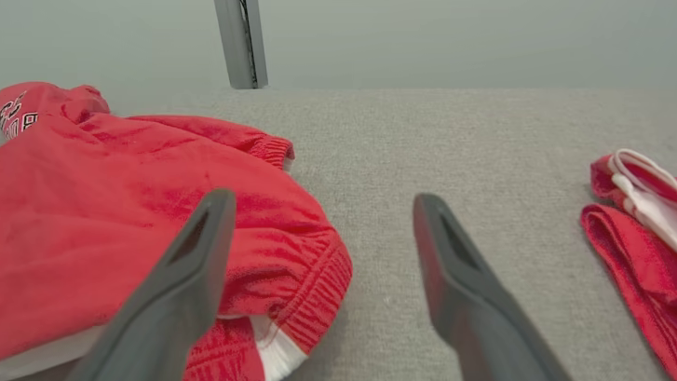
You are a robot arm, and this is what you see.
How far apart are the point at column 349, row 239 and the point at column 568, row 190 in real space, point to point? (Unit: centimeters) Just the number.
13.6
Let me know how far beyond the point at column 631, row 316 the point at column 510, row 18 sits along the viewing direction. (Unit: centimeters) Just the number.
43.0
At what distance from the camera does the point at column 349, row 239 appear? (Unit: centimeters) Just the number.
23.9
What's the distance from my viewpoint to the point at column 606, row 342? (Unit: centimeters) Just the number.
19.0
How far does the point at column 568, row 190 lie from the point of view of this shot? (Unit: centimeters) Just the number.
27.1
